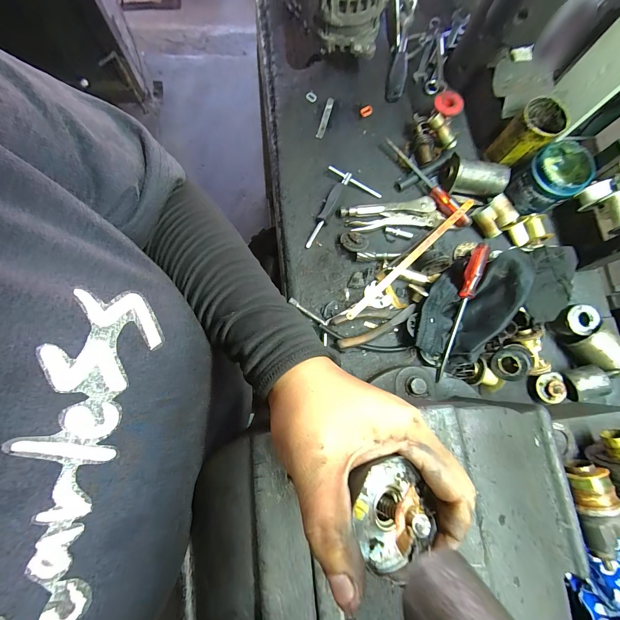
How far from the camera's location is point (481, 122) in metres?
0.592

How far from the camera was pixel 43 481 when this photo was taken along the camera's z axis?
12.9 cm

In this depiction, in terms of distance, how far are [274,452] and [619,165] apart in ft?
2.138

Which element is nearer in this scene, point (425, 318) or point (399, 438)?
point (399, 438)

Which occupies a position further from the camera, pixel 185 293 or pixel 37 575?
pixel 185 293

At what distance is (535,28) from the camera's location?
16.91 inches

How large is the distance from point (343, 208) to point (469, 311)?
0.278m

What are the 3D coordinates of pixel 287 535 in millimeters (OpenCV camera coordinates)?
(-14, 141, 181)

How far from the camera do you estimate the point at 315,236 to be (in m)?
0.526

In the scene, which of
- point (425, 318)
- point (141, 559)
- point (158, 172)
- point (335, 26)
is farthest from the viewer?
point (335, 26)

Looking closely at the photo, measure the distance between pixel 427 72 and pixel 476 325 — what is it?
0.535m

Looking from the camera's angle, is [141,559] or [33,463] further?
[141,559]

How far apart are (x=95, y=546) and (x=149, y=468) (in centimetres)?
3.9

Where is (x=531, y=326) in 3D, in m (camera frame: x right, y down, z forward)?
(0.348, 0.026, 0.453)

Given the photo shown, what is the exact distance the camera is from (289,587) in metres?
0.174

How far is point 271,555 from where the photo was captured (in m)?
0.179

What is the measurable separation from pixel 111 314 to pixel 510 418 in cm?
29.1

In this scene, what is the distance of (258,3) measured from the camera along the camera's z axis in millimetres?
662

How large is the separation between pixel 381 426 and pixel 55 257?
17.9cm

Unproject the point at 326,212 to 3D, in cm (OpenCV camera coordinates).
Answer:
(3.1, -17.7, 52.3)

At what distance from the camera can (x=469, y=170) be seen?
50.6cm

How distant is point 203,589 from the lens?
0.668 ft

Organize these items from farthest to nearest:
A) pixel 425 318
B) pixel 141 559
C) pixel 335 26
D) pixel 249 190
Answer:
pixel 249 190 → pixel 335 26 → pixel 425 318 → pixel 141 559
